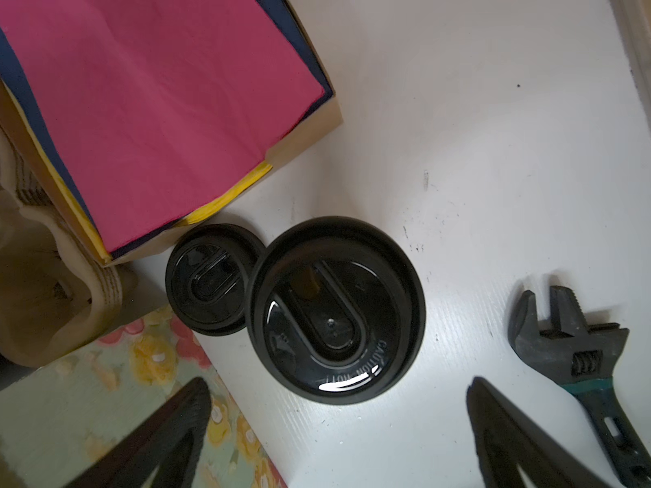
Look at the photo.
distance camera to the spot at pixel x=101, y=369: 7.4 inches.
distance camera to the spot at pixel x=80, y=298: 10.0 inches.
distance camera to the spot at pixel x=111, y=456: 2.6 inches.
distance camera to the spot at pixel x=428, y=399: 9.8 inches.
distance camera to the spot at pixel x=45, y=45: 7.6 inches.
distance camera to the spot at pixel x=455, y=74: 8.5 inches.
